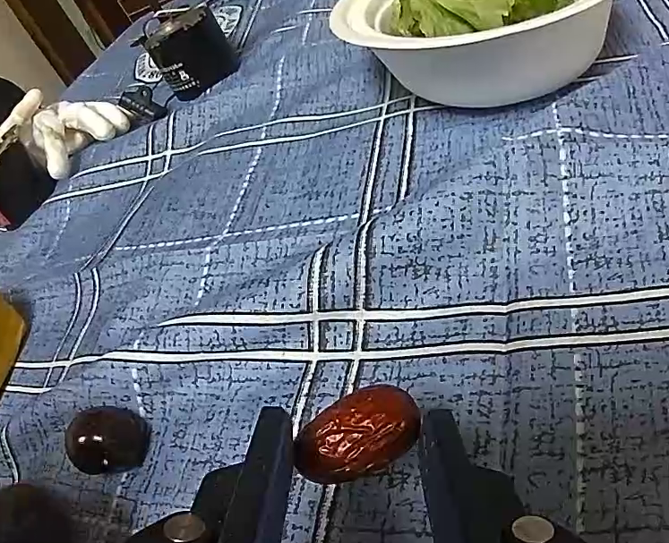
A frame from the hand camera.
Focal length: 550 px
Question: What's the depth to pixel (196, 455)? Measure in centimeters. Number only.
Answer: 17.7

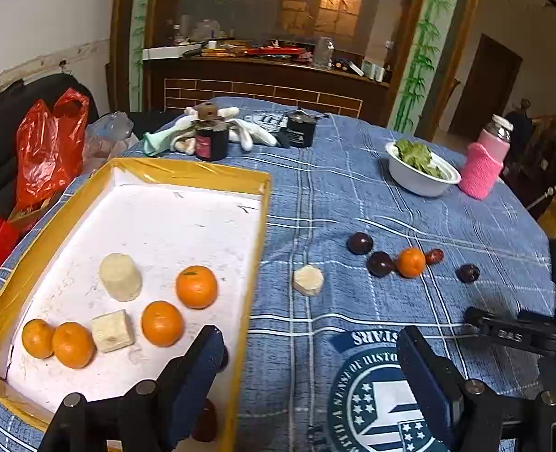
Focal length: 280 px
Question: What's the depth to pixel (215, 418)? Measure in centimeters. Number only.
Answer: 14.9

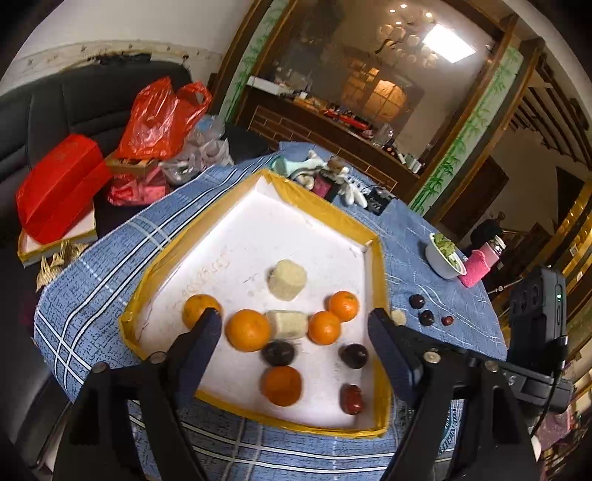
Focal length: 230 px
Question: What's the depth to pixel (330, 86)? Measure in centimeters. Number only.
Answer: 116.8

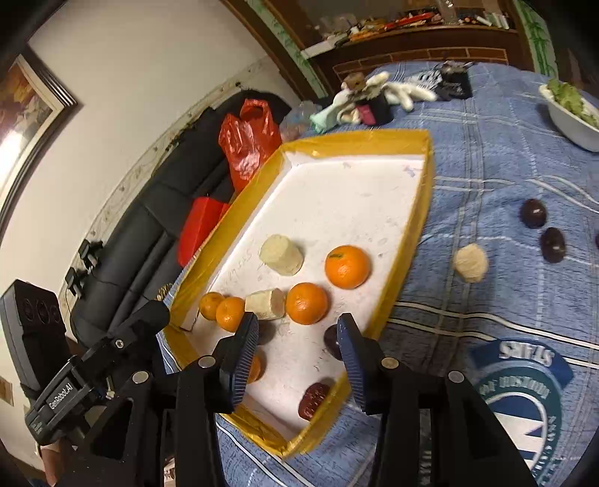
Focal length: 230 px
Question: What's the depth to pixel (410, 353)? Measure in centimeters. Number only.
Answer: 13.7

